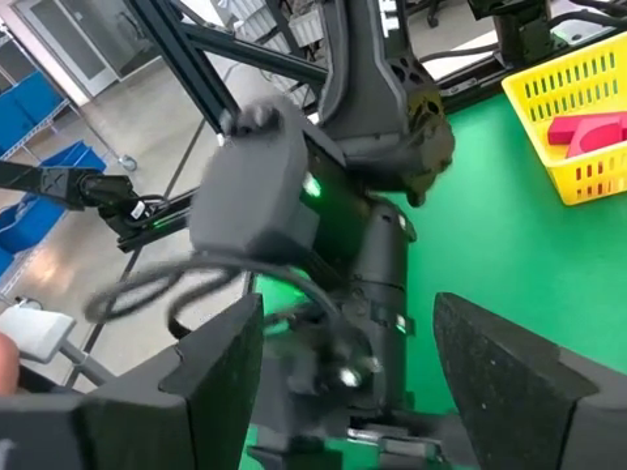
Determine which is closer to the fingertips between the red block at pixel [598, 132] and the yellow tray at pixel [625, 73]. Tell me briefly. That would be the red block.
